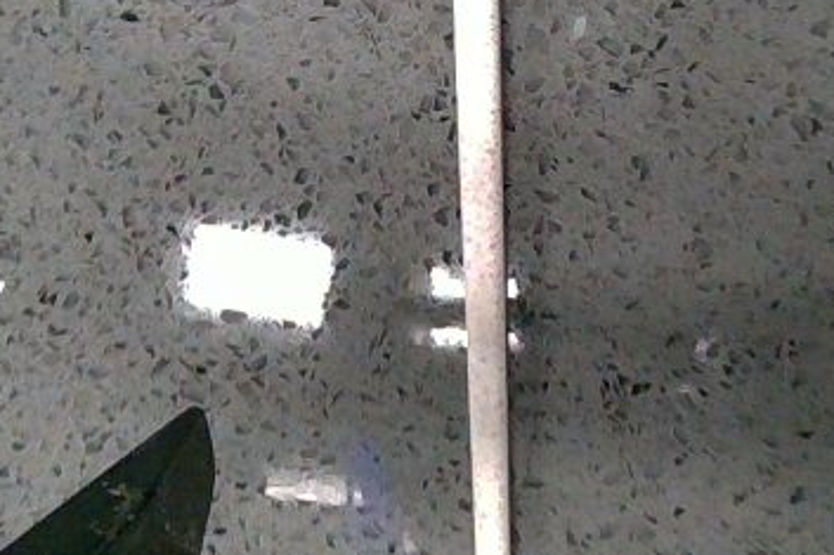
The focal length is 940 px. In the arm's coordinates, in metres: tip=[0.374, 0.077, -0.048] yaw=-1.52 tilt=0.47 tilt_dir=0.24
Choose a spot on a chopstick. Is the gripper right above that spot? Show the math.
Chopstick: at (478, 216)
Spot straight below the gripper: (584, 348)
Offset right in the picture ≈ -0.017 m
Offset up in the picture ≈ 0.021 m
Picture right, in the arm's axes = (cos(yaw), sin(yaw)) = (cos(-1.52), sin(-1.52)) = (0.051, -0.999)
Picture up, in the arm's axes = (-sin(yaw), cos(yaw)) = (0.999, 0.051)
Move = offset right × picture right + offset up × picture up = -0.017 × (0.051, -0.999) + 0.021 × (0.999, 0.051) = (0.020, 0.018) m
Target = tip + move = (0.374, 0.077) + (0.020, 0.018) = (0.394, 0.095) m
Length of the move = √(0.020² + 0.018²) = 0.027 m
Lined up (within 0.02 m)? 0.027 ≥ 0.02, so no
